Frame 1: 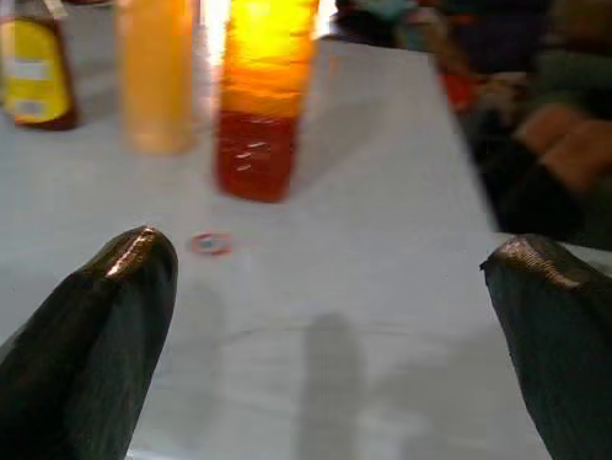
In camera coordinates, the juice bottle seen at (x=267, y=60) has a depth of 0.283 meters.
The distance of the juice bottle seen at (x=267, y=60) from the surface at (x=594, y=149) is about 0.955 meters.
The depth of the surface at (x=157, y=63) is 0.334 meters.
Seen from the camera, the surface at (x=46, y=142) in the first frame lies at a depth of 0.360 meters.
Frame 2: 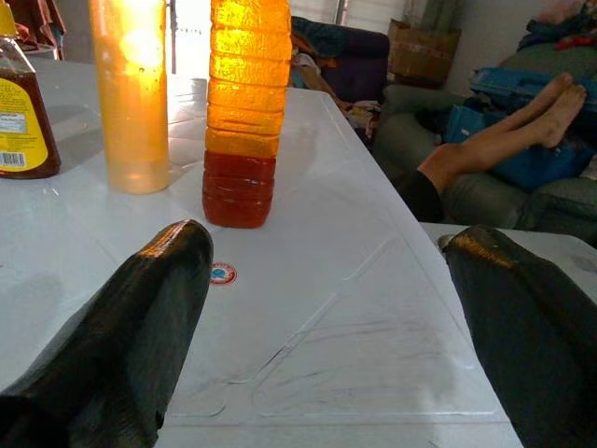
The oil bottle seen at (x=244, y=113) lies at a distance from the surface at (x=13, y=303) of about 0.171 meters.
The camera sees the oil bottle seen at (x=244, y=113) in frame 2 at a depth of 0.256 meters.
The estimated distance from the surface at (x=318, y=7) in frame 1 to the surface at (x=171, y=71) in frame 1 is 0.121 meters.
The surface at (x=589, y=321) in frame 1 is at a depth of 0.071 meters.
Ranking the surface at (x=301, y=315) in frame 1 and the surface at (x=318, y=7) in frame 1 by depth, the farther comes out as the surface at (x=318, y=7) in frame 1.
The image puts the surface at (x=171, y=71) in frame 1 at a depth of 0.341 meters.
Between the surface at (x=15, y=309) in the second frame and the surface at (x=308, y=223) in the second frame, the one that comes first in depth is the surface at (x=15, y=309) in the second frame.
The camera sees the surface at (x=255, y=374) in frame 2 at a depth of 0.178 meters.
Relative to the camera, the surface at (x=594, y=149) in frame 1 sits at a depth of 1.019 meters.
